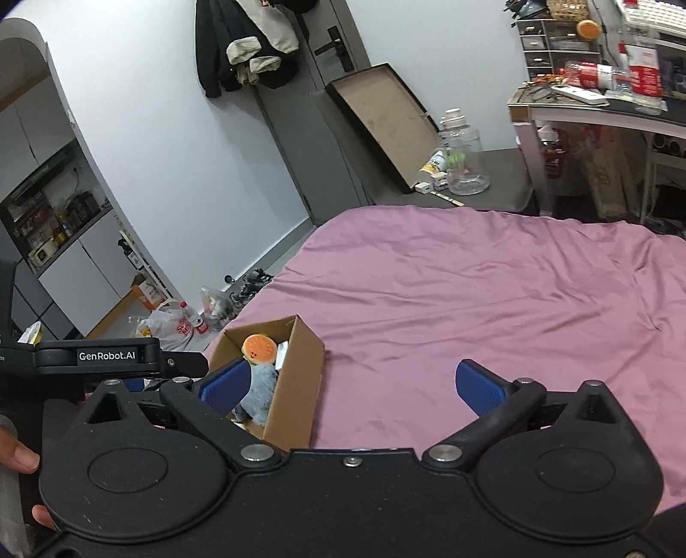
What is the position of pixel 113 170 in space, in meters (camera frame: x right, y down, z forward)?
(-1.076, -0.505, 1.080)

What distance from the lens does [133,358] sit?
16.3cm

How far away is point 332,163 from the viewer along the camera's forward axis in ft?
5.16

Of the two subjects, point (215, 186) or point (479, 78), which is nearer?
point (479, 78)

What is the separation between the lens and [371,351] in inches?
18.82

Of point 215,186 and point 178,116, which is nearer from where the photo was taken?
point 178,116

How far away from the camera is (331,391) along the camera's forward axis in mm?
449

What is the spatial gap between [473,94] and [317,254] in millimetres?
782

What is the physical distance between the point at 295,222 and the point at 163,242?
2.691 ft

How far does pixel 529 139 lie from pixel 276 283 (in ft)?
2.12

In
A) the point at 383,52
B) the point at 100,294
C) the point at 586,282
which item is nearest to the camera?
the point at 586,282

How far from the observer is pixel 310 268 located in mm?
729

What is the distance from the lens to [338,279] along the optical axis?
65.6cm

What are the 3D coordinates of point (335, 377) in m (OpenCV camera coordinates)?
(-0.025, 0.143, 0.467)

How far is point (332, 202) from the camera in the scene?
1784 mm

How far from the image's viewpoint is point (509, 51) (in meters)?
0.72

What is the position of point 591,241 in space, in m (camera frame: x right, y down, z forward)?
(0.426, -0.073, 0.454)

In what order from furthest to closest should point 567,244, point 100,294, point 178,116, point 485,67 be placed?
point 100,294
point 178,116
point 485,67
point 567,244

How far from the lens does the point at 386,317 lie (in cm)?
52.5

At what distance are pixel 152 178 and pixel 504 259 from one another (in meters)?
1.47

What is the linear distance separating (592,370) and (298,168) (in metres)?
1.75

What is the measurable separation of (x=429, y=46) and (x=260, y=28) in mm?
696

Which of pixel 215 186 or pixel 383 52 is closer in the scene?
pixel 383 52
